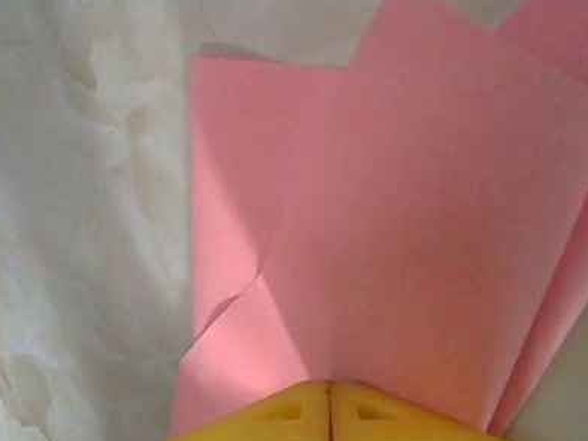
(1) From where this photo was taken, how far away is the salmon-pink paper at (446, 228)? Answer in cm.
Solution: 7 cm
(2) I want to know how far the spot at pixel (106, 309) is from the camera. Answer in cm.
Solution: 14 cm
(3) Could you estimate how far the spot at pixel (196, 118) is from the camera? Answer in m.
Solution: 0.10 m
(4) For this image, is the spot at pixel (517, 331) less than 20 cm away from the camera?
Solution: yes
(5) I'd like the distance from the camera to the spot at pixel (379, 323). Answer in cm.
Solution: 8 cm
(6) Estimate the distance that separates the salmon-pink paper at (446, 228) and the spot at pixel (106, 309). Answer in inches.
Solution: 4 in
